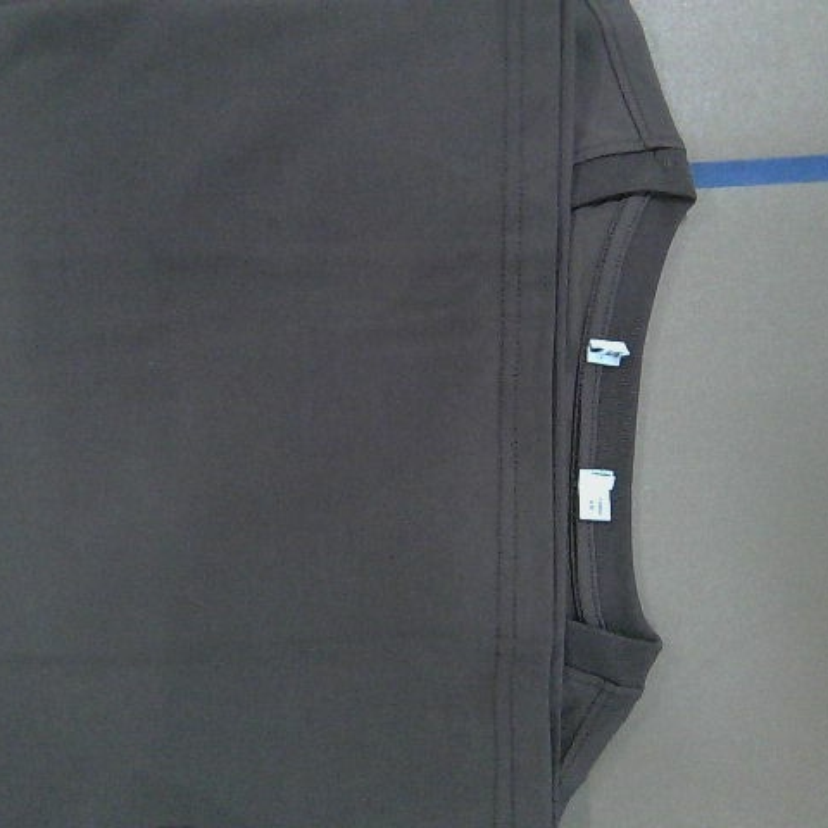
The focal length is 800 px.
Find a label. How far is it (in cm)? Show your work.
Location: (597, 482)
Endpoints: (596, 470), (596, 520)
Size in the image = 520 - 470 = 50 px
True size ≈ 1.9 cm
Depth = focal length × true size / size in the image = 800 × 1.9 / 50 = 30.4 cm
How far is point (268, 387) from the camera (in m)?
0.316
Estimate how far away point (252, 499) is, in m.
0.315
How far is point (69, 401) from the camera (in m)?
0.325
